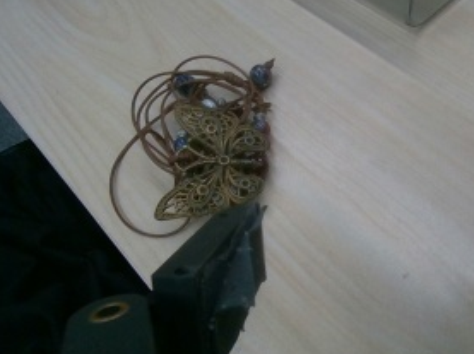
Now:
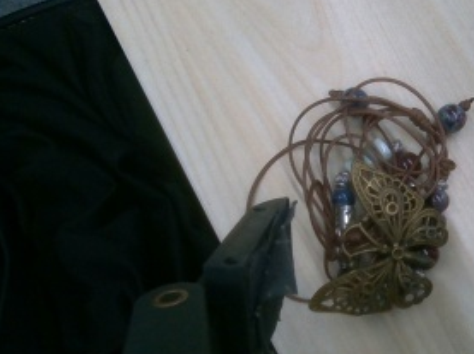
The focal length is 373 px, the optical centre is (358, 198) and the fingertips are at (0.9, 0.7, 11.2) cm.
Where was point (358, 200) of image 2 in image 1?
[187, 133]
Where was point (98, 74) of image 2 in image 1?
[21, 184]
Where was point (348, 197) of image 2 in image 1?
[185, 140]
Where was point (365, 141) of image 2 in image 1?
[193, 102]
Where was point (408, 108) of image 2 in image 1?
[220, 73]
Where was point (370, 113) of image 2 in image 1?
[193, 82]
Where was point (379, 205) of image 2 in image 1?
[200, 128]
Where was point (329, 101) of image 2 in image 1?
[155, 78]
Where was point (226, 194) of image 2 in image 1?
[94, 177]
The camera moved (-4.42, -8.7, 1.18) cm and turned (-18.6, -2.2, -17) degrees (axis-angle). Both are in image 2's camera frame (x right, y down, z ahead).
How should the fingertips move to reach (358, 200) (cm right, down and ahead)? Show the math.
Match in image 1: (187, 133)
Lens distortion: small
With the camera's turn undone = (187, 133) rotated by (18.6, 2.2, 17) degrees = (230, -55)
Shift in y = -55 - 200 = -255 px
Pixels from centre = -55 - 198 = -253 px
Depth = (focal length × move down - pixels from centre × move ahead) / shift = (373 × (-8.7) - (-253) × 1.18) / (-255) = (-3245.1 - (-298.54)) / (-255) = -2946.56 / (-255) = 11.6 cm
Right of the camera = (x - centre x) × depth / focal length = (358 - 358) × 11.6 / 373 = 0.0 cm
Down from the camera = (y - centre y) × depth / focal length = (200 - 198) × 11.6 / 373 = 0.1 cm
From the fingertips = (right, down, depth) - fingertips = (0.0, 0.1, 11.6) - (0.9, 0.7, 11.2) = (-0.9, -0.6, 0.4) cm
If I closed now, would that point be between the fingertips? maybe
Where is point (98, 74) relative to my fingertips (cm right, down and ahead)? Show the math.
Match in image 1: (21, 184)
Lens distortion: small
With the camera's turn undone = (21, 184) rotated by (18.6, 2.2, 17) degrees = (48, -47)
Shift in y = -47 - 74 = -121 px
Pixels from centre = -47 - 198 = -245 px
Depth = (focal length × move down - pixels from centre × move ahead) / shift = (373 × (-8.7) - (-245) × 1.18) / (-121) = (-3245.1 - (-289.1)) / (-121) = -2956 / (-121) = 24.4 cm
Right of the camera ≈ -17.2 cm
Down from the camera ≈ -8.2 cm
From the fingertips = (right, down, depth) - fingertips = (-17.2, -8.2, 24.4) - (0.9, 0.7, 11.2) = (-18.1, -8.9, 13.2) cm
If I closed now, would that point be between the fingertips? no
